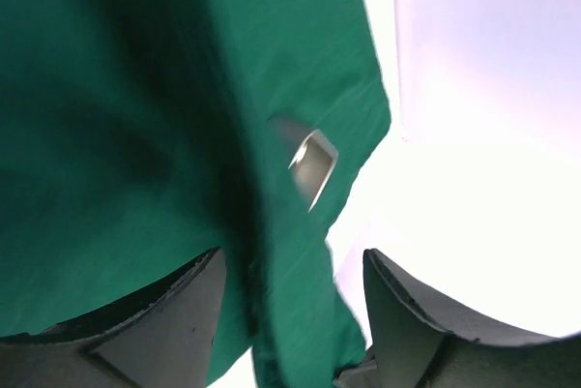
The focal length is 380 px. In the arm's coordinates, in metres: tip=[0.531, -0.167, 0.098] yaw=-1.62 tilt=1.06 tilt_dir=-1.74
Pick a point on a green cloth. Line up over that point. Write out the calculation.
Green cloth: pixel (142, 82)
Where the gripper would land: (153, 179)
Error right in the picture ≈ 0.013 m, after correcting for the viewing angle (in raw pixels, the point is left of the landing spot)
Error up in the picture ≈ 0.045 m
Picture right, in the arm's axes = (cos(yaw), sin(yaw)) = (cos(-1.62), sin(-1.62)) = (-0.049, -0.999)
Picture up, in the arm's axes = (-sin(yaw), cos(yaw)) = (0.999, -0.049)
Move = error right × picture right + error up × picture up = 0.013 × (-0.049, -0.999) + 0.045 × (0.999, -0.049) = (0.044, -0.015) m
Goal = tip + move = (0.531, -0.167) + (0.044, -0.015) = (0.575, -0.182) m
Distance to move = √(0.044² + (-0.015)²) = 0.046 m
Lined up to begin with (within 0.02 m)? 0.046 ≥ 0.02, so no
